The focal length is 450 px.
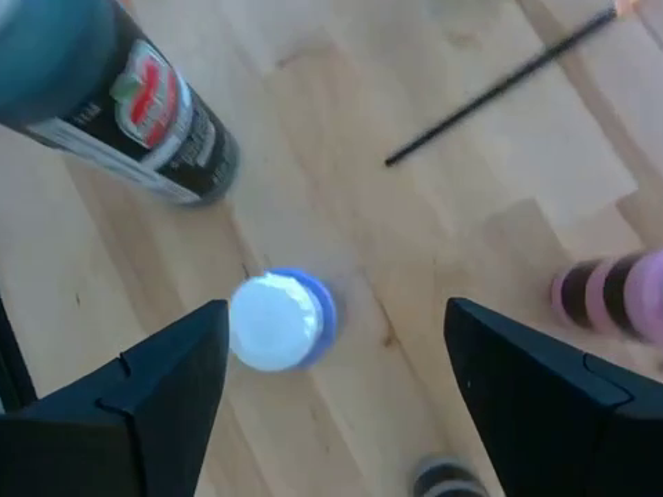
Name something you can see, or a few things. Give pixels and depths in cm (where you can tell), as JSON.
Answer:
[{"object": "pink bottle", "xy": [645, 293], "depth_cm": 14.2}, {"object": "small blue bottle", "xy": [279, 320]}]

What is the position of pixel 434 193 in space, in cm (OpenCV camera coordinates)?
(5.0, -2.7, 22.3)

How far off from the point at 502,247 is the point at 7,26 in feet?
0.663

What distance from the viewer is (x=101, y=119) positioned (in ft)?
0.415

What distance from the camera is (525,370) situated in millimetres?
81

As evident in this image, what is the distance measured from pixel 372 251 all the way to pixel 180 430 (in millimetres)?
159

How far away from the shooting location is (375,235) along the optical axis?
223 millimetres

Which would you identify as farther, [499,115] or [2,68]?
[499,115]

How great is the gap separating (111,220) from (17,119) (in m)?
0.132

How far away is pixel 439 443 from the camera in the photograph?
0.211 metres

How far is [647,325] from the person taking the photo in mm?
143

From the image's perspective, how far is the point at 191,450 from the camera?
0.079 metres

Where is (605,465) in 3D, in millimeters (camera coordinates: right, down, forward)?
(38, 30, 64)

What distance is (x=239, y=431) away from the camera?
8.62 inches

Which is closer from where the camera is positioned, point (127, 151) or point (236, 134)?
point (127, 151)

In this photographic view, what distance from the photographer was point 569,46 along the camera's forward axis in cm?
22.4

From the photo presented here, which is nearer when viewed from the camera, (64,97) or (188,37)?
(64,97)

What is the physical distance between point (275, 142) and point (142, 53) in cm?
10.5
